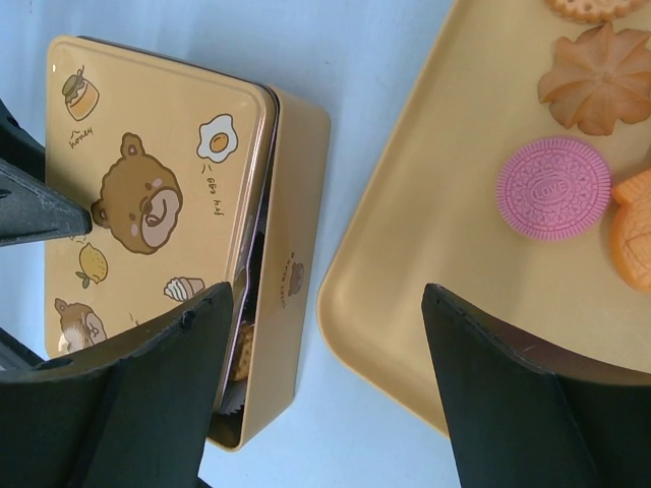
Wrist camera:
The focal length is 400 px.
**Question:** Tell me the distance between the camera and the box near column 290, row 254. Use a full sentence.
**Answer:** Seen from the camera, the box near column 290, row 254 lies at a depth of 0.205 meters.

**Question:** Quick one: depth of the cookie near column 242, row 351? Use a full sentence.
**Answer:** Measured from the camera, the cookie near column 242, row 351 is 0.196 meters away.

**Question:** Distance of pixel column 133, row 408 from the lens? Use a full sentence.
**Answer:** In this image, the depth of pixel column 133, row 408 is roughly 0.076 meters.

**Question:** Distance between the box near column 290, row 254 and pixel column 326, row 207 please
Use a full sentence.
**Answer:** The real-world distance between the box near column 290, row 254 and pixel column 326, row 207 is approximately 0.039 meters.

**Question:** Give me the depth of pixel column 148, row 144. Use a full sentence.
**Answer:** The camera is separated from pixel column 148, row 144 by 0.185 meters.

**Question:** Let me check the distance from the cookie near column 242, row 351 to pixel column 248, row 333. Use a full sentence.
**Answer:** In the real scene, the cookie near column 242, row 351 and pixel column 248, row 333 are separated by 0.010 meters, point to point.

